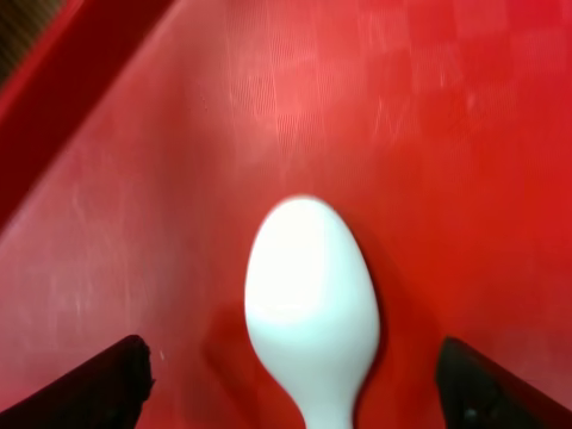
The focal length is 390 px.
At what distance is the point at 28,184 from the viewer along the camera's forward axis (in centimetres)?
12.2

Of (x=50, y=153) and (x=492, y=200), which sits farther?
(x=50, y=153)

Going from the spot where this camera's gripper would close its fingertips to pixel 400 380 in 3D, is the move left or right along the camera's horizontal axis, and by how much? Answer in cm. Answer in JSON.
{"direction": "right", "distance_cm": 2.9}

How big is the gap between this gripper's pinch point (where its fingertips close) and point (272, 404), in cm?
2.3

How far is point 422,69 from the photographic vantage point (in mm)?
104

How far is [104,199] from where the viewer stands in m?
0.119

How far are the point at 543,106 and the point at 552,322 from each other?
5.5 cm

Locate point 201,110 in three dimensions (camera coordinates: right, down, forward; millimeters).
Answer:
(-25, -31, 115)

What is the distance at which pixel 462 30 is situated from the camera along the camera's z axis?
0.335 ft

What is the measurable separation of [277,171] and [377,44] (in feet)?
0.146

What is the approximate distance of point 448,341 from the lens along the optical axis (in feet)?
0.293

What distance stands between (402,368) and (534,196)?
0.056 meters

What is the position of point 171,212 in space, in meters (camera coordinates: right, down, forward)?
(-0.034, -0.001, 0.115)

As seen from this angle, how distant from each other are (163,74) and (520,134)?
10.2cm

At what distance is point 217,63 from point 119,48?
0.030m

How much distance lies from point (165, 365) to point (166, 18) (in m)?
0.104

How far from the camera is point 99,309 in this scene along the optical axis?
118 mm

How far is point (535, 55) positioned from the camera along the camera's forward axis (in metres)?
0.098

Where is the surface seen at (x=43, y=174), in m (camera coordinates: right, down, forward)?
(-0.077, -0.013, 0.123)

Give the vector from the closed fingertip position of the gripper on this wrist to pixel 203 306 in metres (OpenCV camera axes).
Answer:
(-0.025, -0.008, 0.018)

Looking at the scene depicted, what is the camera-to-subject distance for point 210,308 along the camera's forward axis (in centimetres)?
11.2

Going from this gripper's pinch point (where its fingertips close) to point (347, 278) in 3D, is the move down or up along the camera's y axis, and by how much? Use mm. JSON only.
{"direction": "up", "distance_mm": 18}

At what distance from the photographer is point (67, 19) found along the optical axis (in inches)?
4.14
